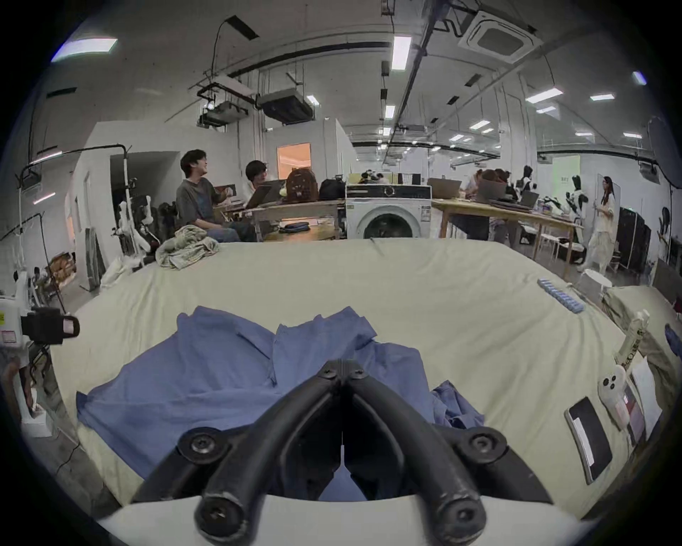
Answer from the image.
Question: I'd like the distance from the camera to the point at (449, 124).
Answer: Maybe 5.90 metres.

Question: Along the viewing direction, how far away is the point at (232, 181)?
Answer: The depth is 5.06 metres.

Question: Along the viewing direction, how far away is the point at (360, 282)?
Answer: Maybe 0.54 metres.

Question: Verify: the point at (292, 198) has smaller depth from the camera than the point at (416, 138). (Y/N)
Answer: Y

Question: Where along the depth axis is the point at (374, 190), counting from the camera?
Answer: Maybe 1.25 metres.

